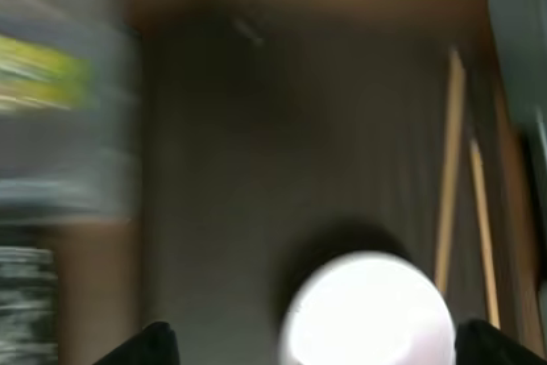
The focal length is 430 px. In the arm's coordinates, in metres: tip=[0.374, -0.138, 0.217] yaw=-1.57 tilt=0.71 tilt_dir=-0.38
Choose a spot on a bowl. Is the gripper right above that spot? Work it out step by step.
Bowl: pixel (371, 337)
Going straight down, the gripper lands at: (217, 296)
Offset right in the image ~ 0.117 m
Offset up in the image ~ -0.032 m
Image right, in the arm's axes = (cos(yaw), sin(yaw)) = (cos(-1.57), sin(-1.57)) = (0.001, -1.000)
Image up, in the arm's axes = (-sin(yaw), cos(yaw)) = (1.000, 0.001)
Move = offset right * image right + offset up * image up = 0.117 * (0.001, -1.000) + (-0.032) * (1.000, 0.001) = (-0.032, -0.117) m
New position = tip + move = (0.374, -0.138) + (-0.032, -0.117) = (0.342, -0.255) m
Distance to move = sqrt((-0.032)**2 + (-0.117)**2) = 0.121 m
Lined up (within 0.02 m)? 0.121 >= 0.02, so no
